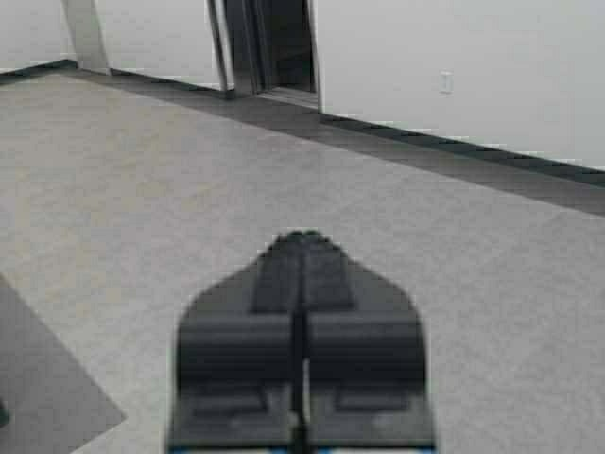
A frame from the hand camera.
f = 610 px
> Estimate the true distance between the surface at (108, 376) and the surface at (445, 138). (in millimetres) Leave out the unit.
2344
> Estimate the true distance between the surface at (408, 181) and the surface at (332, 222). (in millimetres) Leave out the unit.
591
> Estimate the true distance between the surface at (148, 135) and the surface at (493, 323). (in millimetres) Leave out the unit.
3047
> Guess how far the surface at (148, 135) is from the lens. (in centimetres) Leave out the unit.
432.4
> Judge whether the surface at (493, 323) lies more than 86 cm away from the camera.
Yes.
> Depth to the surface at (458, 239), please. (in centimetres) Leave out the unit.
258.3
